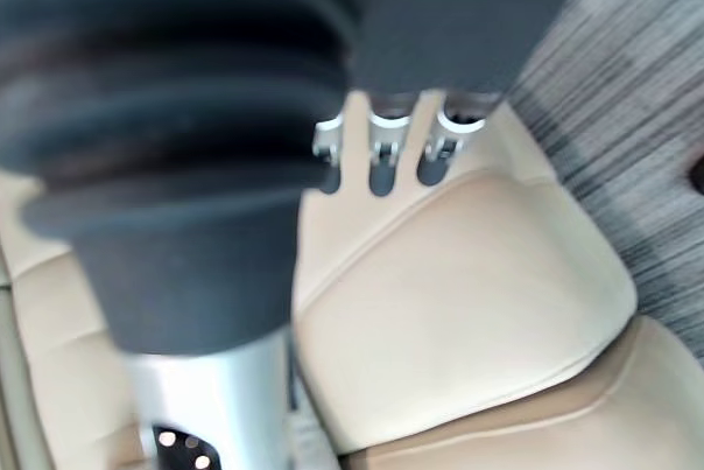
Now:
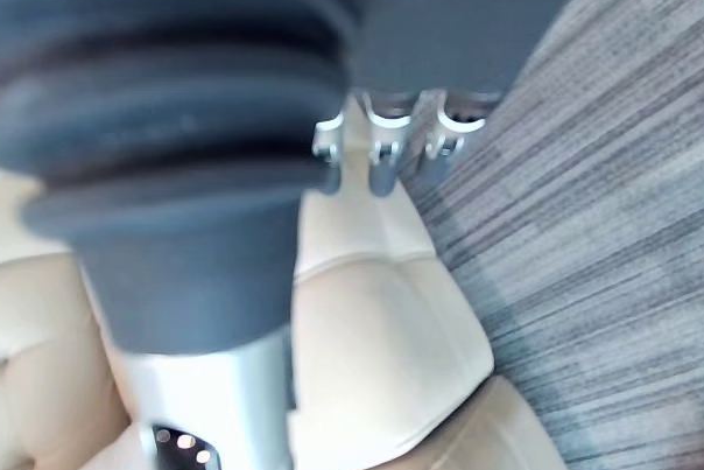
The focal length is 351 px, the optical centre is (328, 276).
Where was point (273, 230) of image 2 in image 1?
on the gripper
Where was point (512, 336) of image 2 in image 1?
[652, 273]
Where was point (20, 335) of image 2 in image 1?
hidden
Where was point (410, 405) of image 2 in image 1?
[574, 324]
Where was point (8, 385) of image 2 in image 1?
hidden
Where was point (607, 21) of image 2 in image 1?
out of view
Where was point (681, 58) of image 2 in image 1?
out of view
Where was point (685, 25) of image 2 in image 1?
out of view
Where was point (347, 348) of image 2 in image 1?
[493, 263]
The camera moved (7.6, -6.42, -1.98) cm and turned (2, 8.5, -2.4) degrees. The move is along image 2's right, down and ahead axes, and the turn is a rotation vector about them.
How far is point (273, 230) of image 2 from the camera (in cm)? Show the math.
Same point in image 1: it moves with the camera, so can't triangulate
Depth ≈ 6.5 cm
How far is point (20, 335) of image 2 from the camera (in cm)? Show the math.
Same point in image 1: hidden, so can't triangulate
Depth ≈ 70.0 cm
